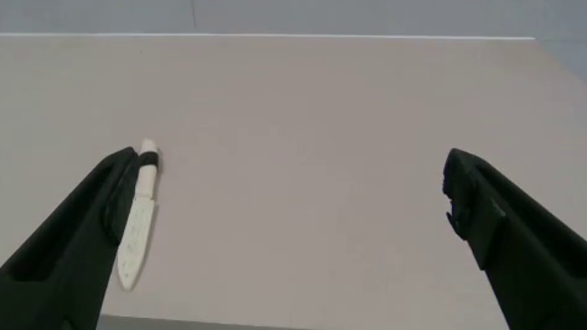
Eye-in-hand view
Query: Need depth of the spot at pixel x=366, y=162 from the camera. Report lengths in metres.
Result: roughly 0.441 m
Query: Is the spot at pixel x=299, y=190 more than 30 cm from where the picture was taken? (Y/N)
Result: Y
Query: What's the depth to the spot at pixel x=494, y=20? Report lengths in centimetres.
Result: roughly 76.8 cm
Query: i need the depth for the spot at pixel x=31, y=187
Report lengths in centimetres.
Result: roughly 38.7 cm
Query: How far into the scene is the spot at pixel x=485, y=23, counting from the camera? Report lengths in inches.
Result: roughly 30.5 in
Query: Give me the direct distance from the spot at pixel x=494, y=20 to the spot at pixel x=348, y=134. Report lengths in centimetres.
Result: roughly 48.4 cm
